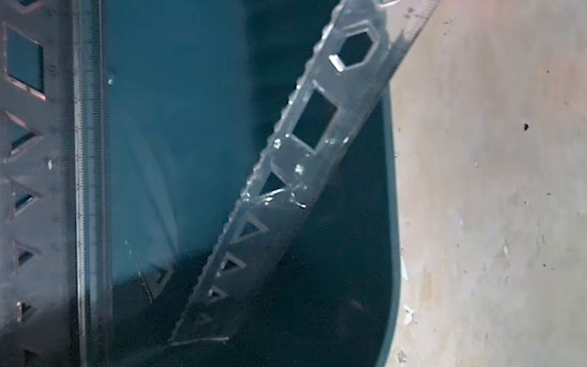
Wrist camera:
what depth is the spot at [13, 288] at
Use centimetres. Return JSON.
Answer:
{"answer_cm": 15.8}
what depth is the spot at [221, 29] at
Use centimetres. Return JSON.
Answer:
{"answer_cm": 21.5}
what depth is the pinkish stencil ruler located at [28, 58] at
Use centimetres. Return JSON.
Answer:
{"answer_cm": 15.5}
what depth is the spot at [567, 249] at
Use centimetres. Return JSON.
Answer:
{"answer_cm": 56.0}
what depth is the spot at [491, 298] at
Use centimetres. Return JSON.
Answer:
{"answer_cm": 44.5}
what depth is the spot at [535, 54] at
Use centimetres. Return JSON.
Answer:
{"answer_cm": 50.0}
